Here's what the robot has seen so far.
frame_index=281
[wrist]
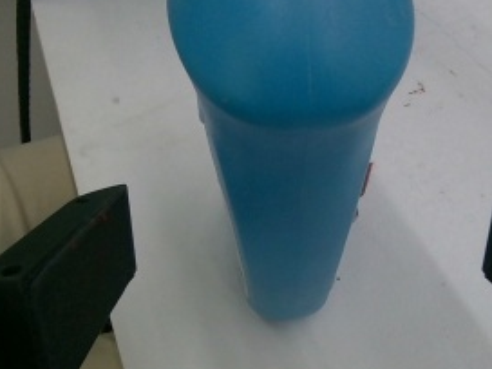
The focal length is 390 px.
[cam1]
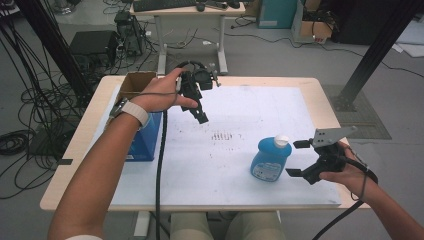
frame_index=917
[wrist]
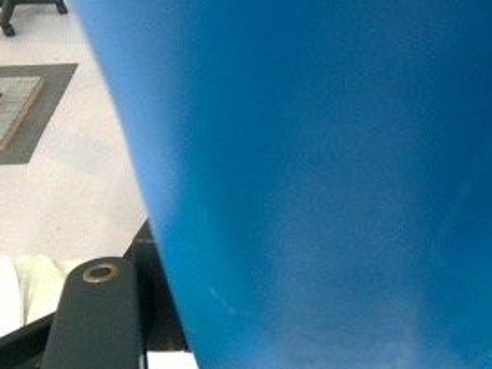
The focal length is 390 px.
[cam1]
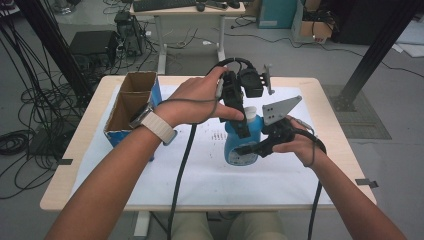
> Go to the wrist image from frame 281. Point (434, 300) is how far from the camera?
20.0 cm
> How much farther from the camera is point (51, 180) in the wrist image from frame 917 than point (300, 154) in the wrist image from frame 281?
122.6 cm
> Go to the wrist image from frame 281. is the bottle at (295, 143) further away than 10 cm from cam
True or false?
false
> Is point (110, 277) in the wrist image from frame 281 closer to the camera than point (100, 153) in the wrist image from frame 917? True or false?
true
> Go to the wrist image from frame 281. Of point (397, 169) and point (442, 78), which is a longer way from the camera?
point (442, 78)
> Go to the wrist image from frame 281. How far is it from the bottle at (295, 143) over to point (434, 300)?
16.5 cm
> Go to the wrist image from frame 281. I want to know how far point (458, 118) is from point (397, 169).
6.4 cm
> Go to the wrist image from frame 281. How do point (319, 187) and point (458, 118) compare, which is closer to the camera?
point (319, 187)
